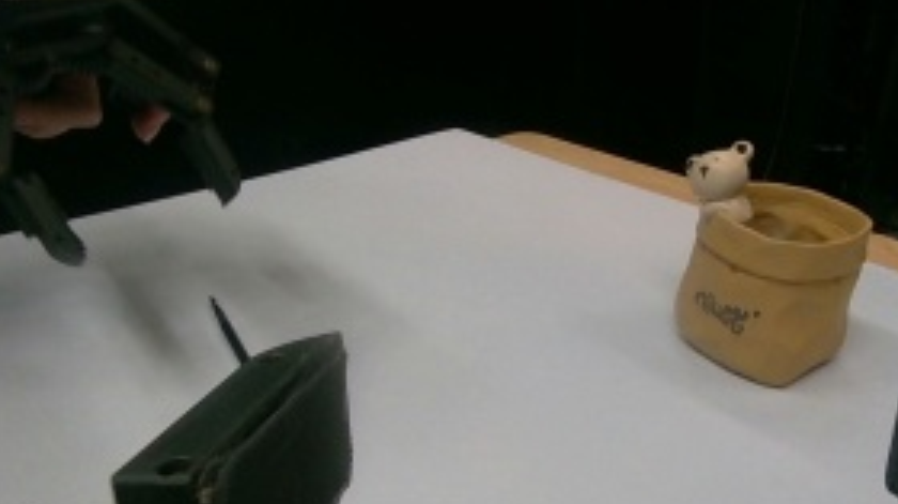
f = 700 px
How wide do my fingers need to spread to hold the small tan pouch, in mm? A rough figure will do. Return JSON.
Answer:
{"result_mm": 74}
I'd like the distance from the camera to the small tan pouch. Report lengths in mm. A rough figure will do. Return JSON.
Answer:
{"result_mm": 307}
